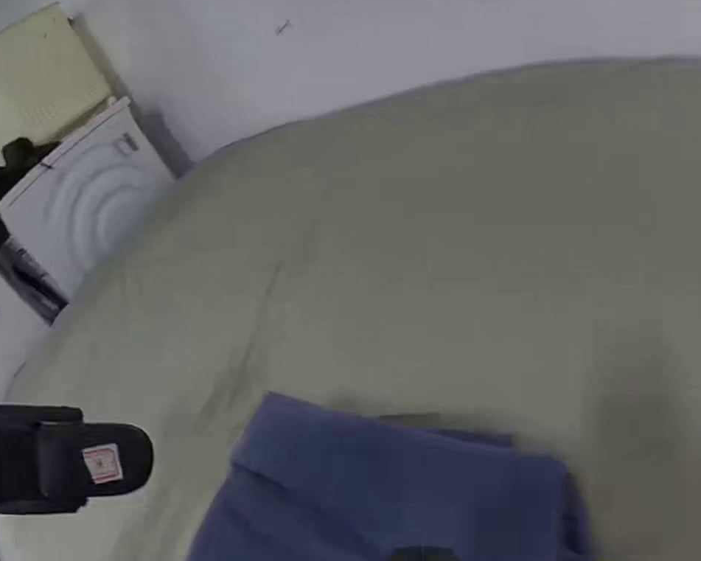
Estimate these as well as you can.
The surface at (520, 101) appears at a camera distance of 23.5 inches.
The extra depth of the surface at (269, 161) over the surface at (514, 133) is 15.4 inches.
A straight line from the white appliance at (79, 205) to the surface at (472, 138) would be 44.6 inches long.
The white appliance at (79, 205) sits 43.8 inches from the camera.
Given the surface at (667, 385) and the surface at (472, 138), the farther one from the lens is the surface at (472, 138).
